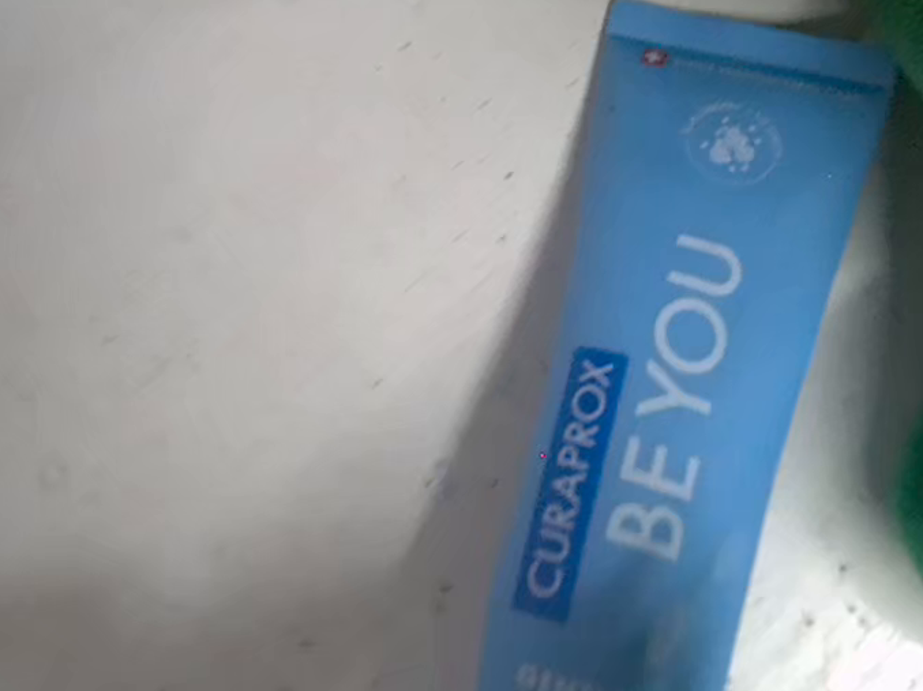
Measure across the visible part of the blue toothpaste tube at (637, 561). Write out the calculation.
Actual size ~ 3.3 cm
Endpoints: (512, 536), (746, 583)
Size in pixels = sqrt((746 - 512)**2 + (583 - 536)**2) = 239 px
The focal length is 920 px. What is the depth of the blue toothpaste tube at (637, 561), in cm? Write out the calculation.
Depth = focal length * actual size / size in pixels = 920 * 3.3 / 239 = 12.7 cm
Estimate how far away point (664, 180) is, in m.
0.133
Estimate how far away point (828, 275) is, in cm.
13.6
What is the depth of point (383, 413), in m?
0.131
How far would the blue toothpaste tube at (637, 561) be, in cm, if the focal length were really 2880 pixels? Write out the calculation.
Depth = focal length * actual size / size in pixels = 2880 * 3.3 / 239 = 39.8 cm
